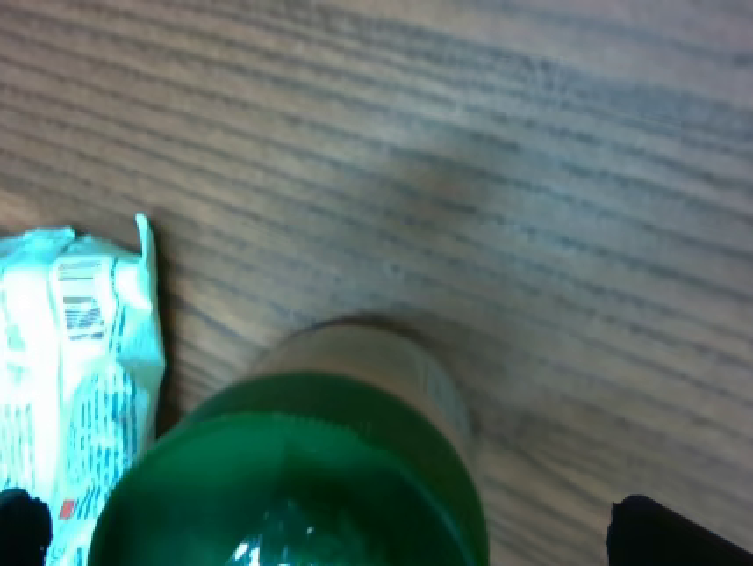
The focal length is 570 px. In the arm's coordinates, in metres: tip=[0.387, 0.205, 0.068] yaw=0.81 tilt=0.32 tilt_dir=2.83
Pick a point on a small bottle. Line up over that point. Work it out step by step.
Small bottle: at (292, 521)
Spot straight below the gripper: (338, 522)
Gap right in the picture: about -0.006 m
Gap up in the picture: about 0.006 m
Picture right, in the arm's axes = (cos(yaw), sin(yaw)) = (cos(0.81), sin(0.81)) = (0.689, 0.724)
Picture up, in the arm's axes = (-sin(yaw), cos(yaw)) = (-0.724, 0.689)
Move = gap right * picture right + gap up * picture up = -0.006 * (0.689, 0.724) + 0.006 * (-0.724, 0.689) = (-0.008, 0.000) m
New position = tip + move = (0.387, 0.205) + (-0.008, 0.000) = (0.379, 0.205) m
Distance to move = sqrt((-0.008)^2 + 0.000^2) = 0.008 m
Already lined up (within 0.02 m)? 0.008 < 0.02, so yes
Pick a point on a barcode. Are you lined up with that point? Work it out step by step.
Barcode: at (76, 273)
Spot straight below the gripper: (338, 522)
Gap right in the picture: about -0.082 m
Gap up in the picture: about 0.037 m
Picture right, in the arm's axes = (cos(yaw), sin(yaw)) = (cos(0.81), sin(0.81)) = (0.689, 0.724)
Picture up, in the arm's axes = (-sin(yaw), cos(yaw)) = (-0.724, 0.689)
Move = gap right * picture right + gap up * picture up = -0.082 * (0.689, 0.724) + 0.037 * (-0.724, 0.689) = (-0.083, -0.034) m
New position = tip + move = (0.387, 0.205) + (-0.083, -0.034) = (0.304, 0.171) m
Distance to move = sqrt((-0.083)^2 + (-0.034)^2) = 0.090 m
Lined up (within 0.02 m)? 0.090 >= 0.02, so no
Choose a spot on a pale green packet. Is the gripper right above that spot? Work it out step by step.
Pale green packet: at (30, 304)
Spot straight below the gripper: (338, 522)
Gap right in the picture: about -0.096 m
Gap up in the picture: about 0.027 m
Picture right, in the arm's axes = (cos(yaw), sin(yaw)) = (cos(0.81), sin(0.81)) = (0.689, 0.724)
Picture up, in the arm's axes = (-sin(yaw), cos(yaw)) = (-0.724, 0.689)
Move = gap right * picture right + gap up * picture up = -0.096 * (0.689, 0.724) + 0.027 * (-0.724, 0.689) = (-0.086, -0.051) m
New position = tip + move = (0.387, 0.205) + (-0.086, -0.051) = (0.301, 0.154) m
Distance to move = sqrt((-0.086)^2 + (-0.051)^2) = 0.100 m
Lined up (within 0.02 m)? 0.100 >= 0.02, so no
